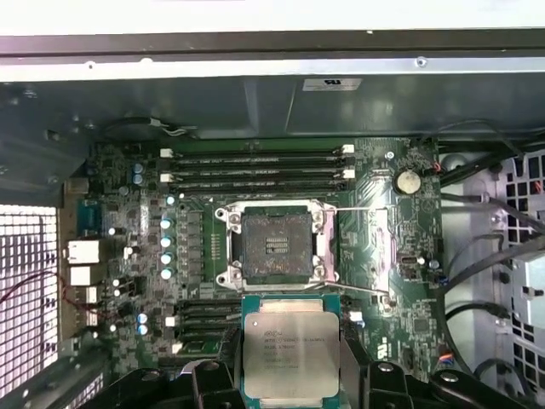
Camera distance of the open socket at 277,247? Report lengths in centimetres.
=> 28.6
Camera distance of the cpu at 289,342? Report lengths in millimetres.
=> 151
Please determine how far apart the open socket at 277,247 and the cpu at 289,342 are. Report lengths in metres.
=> 0.138
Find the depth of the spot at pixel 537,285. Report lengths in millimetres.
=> 210
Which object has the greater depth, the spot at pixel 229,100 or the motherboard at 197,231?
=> motherboard at 197,231
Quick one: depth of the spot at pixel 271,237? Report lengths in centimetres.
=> 28.7
